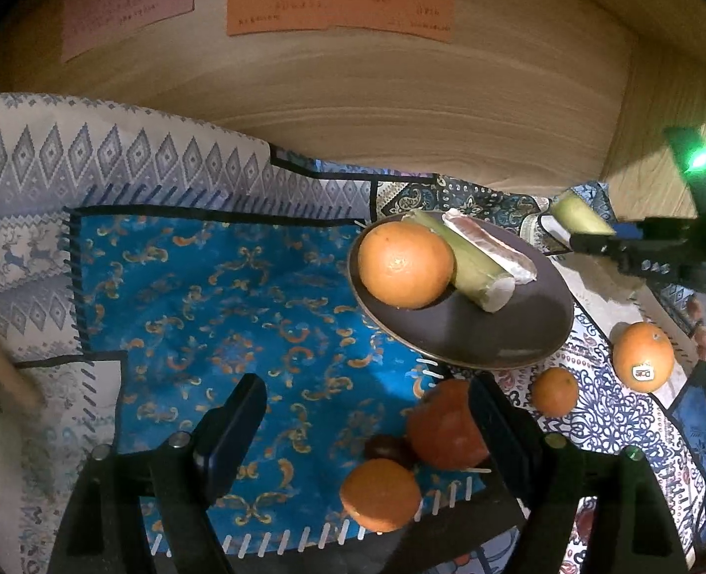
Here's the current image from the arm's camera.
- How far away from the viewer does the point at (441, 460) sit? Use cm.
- 12.3 cm
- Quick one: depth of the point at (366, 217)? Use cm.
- 29.8 cm
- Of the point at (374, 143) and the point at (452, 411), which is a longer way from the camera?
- The point at (374, 143)
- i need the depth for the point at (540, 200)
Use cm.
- 32.0 cm
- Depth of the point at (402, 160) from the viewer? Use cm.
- 30.1 cm
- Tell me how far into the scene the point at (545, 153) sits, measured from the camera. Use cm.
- 31.9 cm
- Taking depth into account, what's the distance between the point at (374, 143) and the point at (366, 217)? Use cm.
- 7.7 cm
